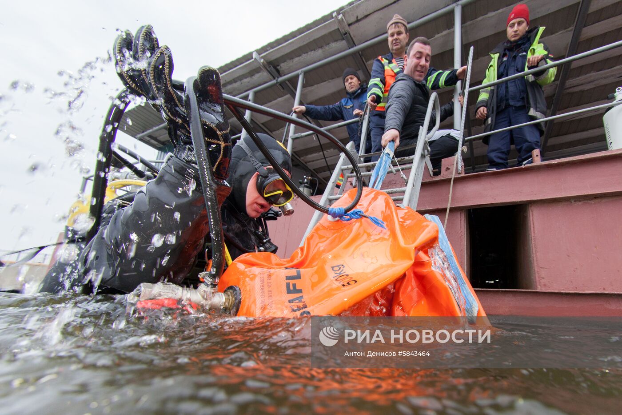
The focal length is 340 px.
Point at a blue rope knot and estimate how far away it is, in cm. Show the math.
Location: (354, 215)
Opposite edges: (328, 210), (384, 222)
Apparent span = √((384 − 328)² + (222 − 210)²) = 57 px
Physical span ≈ 18.7 cm
Depth = focal length × physical span ÷ apparent span = 340 × 18.7 ÷ 57 = 111.5 cm
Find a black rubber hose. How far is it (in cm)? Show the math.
Location: (206, 181)
Opposite edges: (189, 78), (217, 282)
Apparent span = √((217 − 189)² + (282 − 78)²) = 206 px
Physical span ≈ 52.8 cm
Depth = focal length × physical span ÷ apparent span = 340 × 52.8 ÷ 206 = 87.1 cm
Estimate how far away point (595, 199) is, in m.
1.482
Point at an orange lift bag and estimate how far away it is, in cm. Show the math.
Location: (351, 268)
Opposite edges: (218, 284), (463, 275)
Apparent span = √((463 − 218)² + (284 − 275)²) = 245 px
Physical span ≈ 68.4 cm
Depth = focal length × physical span ÷ apparent span = 340 × 68.4 ÷ 245 = 94.9 cm
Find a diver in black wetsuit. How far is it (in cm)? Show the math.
Location: (176, 188)
Opposite edges: (129, 291), (219, 76)
Apparent span = √((219 − 129)² + (291 − 76)²) = 233 px
Physical span ≈ 67.9 cm
Depth = focal length × physical span ÷ apparent span = 340 × 67.9 ÷ 233 = 99.1 cm
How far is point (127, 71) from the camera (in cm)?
96.2
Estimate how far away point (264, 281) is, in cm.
90.7
